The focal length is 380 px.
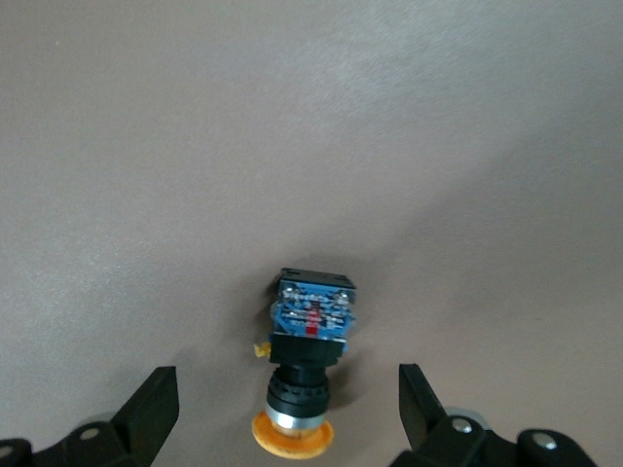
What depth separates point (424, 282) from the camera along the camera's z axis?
0.639 ft

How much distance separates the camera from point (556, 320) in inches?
7.93

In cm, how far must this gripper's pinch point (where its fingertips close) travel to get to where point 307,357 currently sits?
1.0

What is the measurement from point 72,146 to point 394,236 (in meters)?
0.16

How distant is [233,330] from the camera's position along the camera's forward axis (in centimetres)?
19.2

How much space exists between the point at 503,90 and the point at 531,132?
26 mm

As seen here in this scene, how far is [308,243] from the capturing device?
189mm

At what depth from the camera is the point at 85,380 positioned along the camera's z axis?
0.19 m

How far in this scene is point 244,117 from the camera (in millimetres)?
179

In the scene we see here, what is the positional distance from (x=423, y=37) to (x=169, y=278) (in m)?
0.17

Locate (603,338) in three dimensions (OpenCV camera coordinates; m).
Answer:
(0.159, 0.057, 0.205)

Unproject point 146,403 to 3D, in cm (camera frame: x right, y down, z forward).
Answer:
(-5.4, 5.5, 12.1)

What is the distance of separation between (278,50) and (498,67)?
0.11 m

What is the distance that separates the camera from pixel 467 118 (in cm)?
18.5

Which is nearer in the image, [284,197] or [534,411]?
[284,197]

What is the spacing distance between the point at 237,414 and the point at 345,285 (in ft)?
0.32

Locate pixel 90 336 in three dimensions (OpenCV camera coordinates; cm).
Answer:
(-11.3, 5.1, 18.8)

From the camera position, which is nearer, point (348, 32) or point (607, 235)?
point (348, 32)

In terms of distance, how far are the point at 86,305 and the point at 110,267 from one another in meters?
0.02

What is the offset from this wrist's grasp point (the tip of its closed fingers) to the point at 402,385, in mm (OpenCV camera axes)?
(45, -2, -20)

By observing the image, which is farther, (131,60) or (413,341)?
(413,341)

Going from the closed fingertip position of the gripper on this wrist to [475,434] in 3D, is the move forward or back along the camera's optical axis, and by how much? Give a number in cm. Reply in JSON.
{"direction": "back", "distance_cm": 6.4}

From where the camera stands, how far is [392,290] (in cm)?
19.4

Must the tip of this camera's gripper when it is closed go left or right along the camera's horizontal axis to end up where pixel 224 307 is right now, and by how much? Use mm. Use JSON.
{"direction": "left", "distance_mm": 34}

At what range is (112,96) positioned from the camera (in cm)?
17.5
